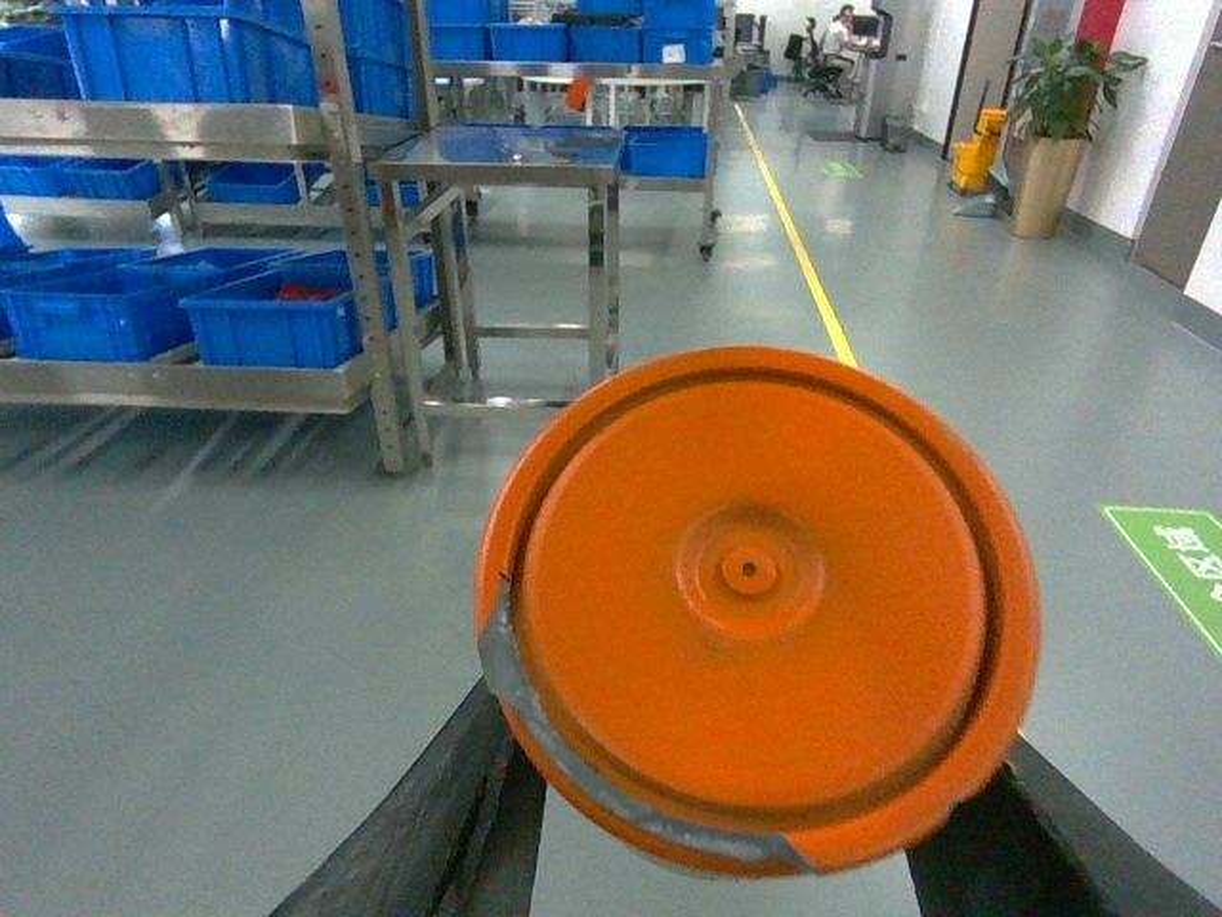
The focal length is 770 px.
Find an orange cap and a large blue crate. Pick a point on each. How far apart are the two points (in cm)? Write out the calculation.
Orange cap: pixel (766, 568), depth ≈ 6.7 cm
Large blue crate: pixel (107, 316), depth ≈ 176.3 cm
Gap across the image ≈ 126.4 cm
Depth gap = 176.3 − 6.7 = 169.6 cm
Total distance = √(gap across the image² + depth gap²) = √(126.4² + 169.6²) = 211.5 cm
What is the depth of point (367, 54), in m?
1.885
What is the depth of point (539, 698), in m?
0.070
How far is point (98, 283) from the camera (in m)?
2.023
